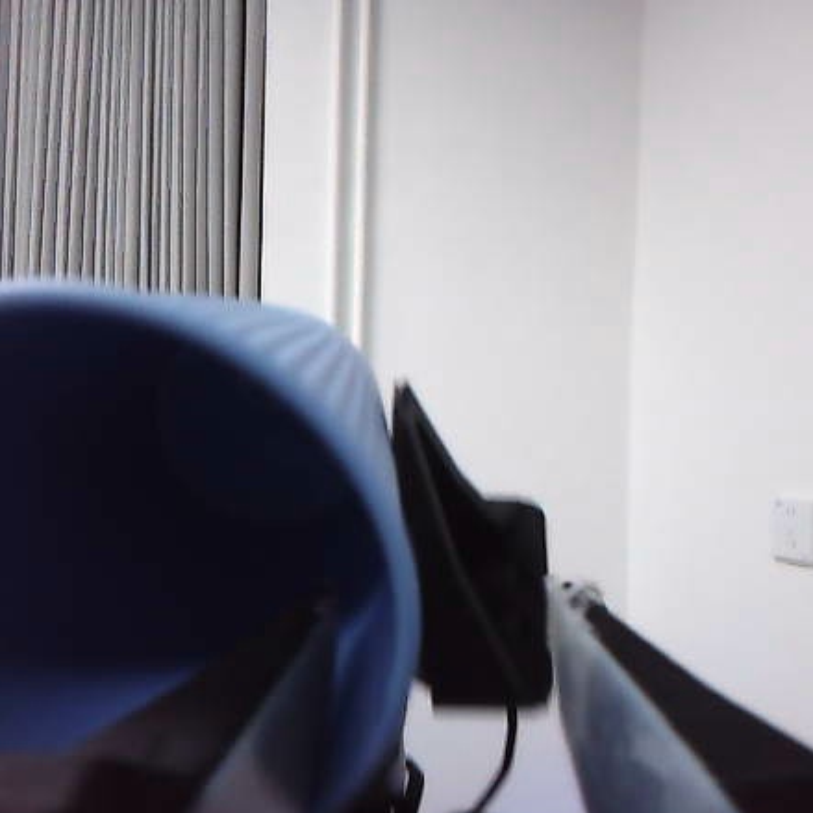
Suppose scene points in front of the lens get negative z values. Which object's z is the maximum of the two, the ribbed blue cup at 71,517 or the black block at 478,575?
the ribbed blue cup

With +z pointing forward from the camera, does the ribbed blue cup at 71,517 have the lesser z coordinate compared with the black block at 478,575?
yes

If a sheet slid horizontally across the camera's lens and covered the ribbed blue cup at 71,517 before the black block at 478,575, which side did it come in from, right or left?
left

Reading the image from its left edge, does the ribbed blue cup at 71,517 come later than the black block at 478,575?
no

